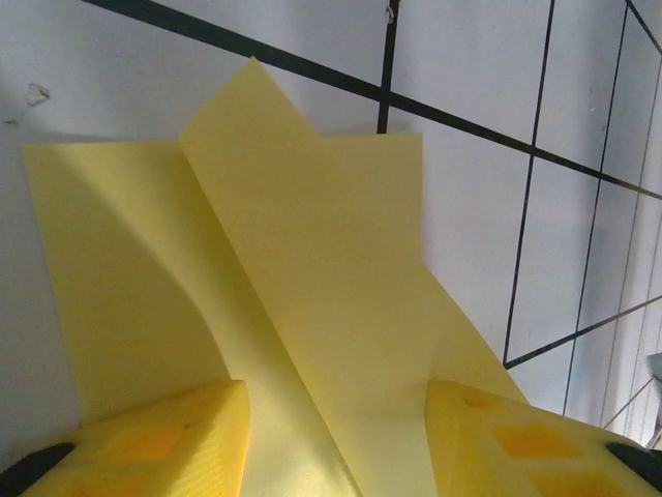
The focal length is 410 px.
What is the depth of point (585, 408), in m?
0.298
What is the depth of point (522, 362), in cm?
20.6
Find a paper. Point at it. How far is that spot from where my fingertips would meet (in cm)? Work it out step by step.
Where the fingertips would meet: at (335, 400), depth: about 9.4 cm
Paper: at (368, 326), depth: about 9.5 cm
Forward = object depth - fingertip depth = 9.5 - 9.4 = 0.1 cm
Right of the fingertips: about 0.8 cm
Down from the fingertips: about -1.7 cm
Total distance = sqrt(forward^2 + right^2 + down^2) = sqrt(0.1^2 + 0.8^2 + (-1.7)^2) = 1.9 cm
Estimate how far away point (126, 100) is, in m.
0.071
